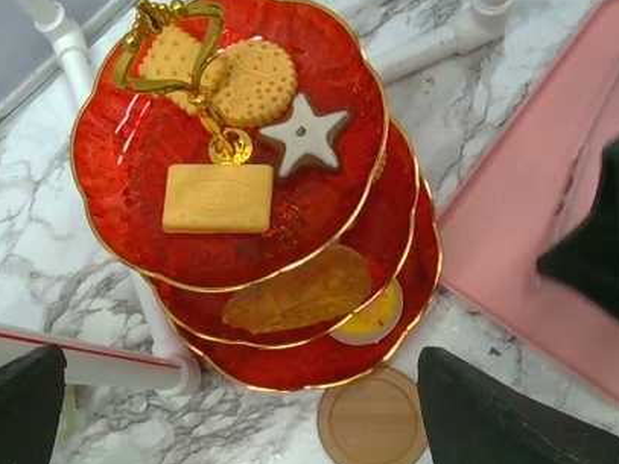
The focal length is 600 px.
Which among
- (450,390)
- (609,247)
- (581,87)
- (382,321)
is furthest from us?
(581,87)

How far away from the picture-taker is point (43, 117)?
61.5 cm

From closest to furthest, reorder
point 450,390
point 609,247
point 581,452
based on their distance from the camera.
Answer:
1. point 581,452
2. point 450,390
3. point 609,247

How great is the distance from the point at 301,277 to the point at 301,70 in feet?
0.395

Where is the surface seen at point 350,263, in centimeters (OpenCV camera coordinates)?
(2.5, 2.0, 36.9)

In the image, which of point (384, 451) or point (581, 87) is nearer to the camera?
point (384, 451)

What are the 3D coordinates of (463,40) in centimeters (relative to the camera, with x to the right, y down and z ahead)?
(13.0, -16.2, 53.4)

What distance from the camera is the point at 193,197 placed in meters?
0.304

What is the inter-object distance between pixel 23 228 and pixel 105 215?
330 mm

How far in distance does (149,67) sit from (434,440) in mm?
244

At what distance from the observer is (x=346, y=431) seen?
0.474 m

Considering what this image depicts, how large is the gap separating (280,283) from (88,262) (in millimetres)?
272

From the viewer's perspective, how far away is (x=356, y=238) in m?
0.399

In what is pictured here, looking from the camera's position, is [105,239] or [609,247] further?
[609,247]

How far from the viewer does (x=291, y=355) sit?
0.499 metres

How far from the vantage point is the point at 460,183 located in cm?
52.4

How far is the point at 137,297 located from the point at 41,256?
0.114m

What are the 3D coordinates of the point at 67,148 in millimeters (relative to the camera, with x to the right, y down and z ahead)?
(-246, -85, 597)

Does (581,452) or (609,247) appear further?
(609,247)

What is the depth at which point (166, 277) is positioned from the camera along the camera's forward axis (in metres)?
0.283

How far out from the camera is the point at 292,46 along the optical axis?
320 mm

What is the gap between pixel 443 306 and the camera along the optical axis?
0.497m

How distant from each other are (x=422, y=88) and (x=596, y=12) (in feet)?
0.515
